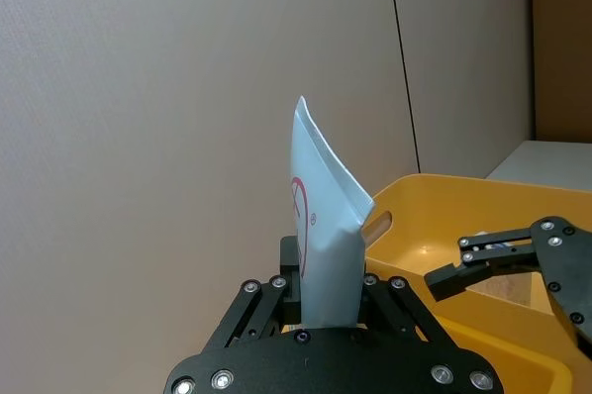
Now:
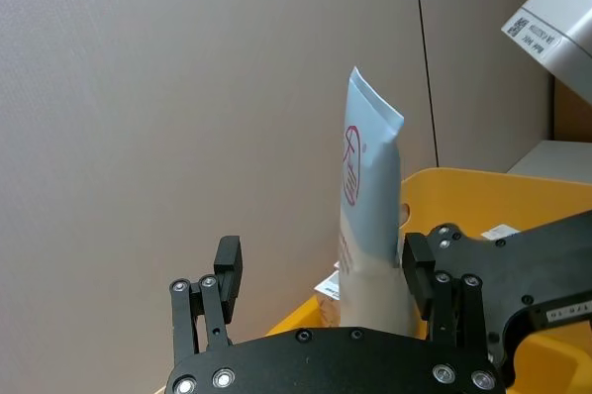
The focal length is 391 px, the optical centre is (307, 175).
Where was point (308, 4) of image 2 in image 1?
[280, 14]
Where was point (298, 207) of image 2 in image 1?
[276, 219]
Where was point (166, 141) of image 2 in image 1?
[134, 159]
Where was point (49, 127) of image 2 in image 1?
[6, 151]
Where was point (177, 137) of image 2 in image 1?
[146, 155]
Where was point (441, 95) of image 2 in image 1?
[420, 100]
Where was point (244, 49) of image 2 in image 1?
[213, 62]
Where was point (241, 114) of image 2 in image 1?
[212, 128]
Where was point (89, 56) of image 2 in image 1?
[48, 77]
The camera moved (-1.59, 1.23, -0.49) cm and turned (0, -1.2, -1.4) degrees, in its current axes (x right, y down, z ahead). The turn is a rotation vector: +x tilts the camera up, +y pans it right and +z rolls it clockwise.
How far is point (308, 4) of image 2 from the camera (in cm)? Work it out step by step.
In image 1: (280, 14)
Lens distortion: small
Without the rotation = (280, 14) rotated by (0, 1.2, 1.4) degrees = (292, 14)
Shift in x = 292 - 308 = -16 px
Pixels from centre = 292 - 307 = -15 px
Depth = (focal length * move right - pixels from centre * move ahead) / shift = (391 * (-1.59) - (-15) * (-0.49)) / (-16) = (-621.69 - 7.35) / (-16) = -629.04 / (-16) = 39.3 cm
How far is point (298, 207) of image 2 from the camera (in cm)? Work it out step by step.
In image 1: (276, 219)
Lens distortion: small
Without the rotation = (276, 219) rotated by (0, 1.2, 1.4) degrees = (283, 218)
Shift in x = 283 - 298 = -15 px
Pixels from centre = 283 - 307 = -24 px
Depth = (focal length * move right - pixels from centre * move ahead) / shift = (391 * (-1.59) - (-24) * (-0.49)) / (-15) = (-621.69 - 11.76) / (-15) = -633.45 / (-15) = 42.2 cm
